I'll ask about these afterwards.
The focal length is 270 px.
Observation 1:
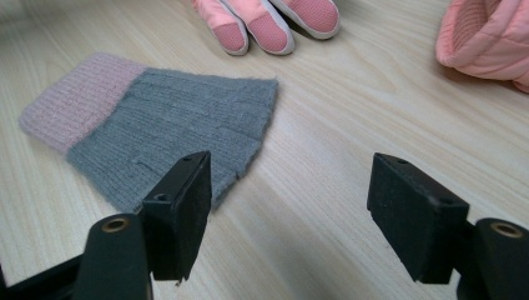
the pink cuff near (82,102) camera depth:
199mm
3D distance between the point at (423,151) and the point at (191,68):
170mm
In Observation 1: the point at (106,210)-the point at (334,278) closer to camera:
the point at (334,278)
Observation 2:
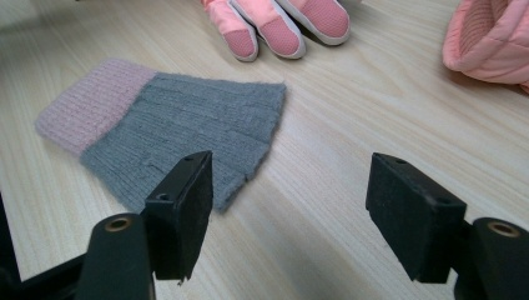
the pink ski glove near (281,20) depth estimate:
196mm
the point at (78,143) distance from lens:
188mm
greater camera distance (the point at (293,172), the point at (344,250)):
the point at (293,172)
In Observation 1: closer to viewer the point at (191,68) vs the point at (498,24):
the point at (498,24)
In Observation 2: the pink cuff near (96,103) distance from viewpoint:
205mm
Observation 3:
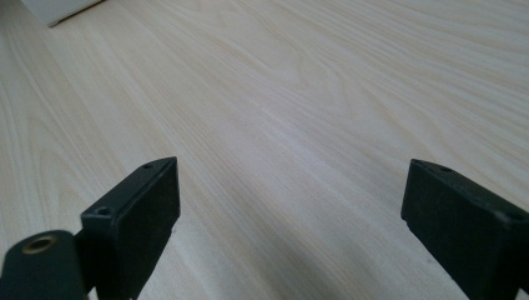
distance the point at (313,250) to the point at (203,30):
203mm
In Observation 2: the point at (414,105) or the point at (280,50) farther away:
the point at (280,50)
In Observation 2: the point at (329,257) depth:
130mm
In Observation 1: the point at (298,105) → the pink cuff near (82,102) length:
158mm
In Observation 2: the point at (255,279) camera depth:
128mm
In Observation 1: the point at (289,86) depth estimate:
188mm
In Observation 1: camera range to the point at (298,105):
178mm
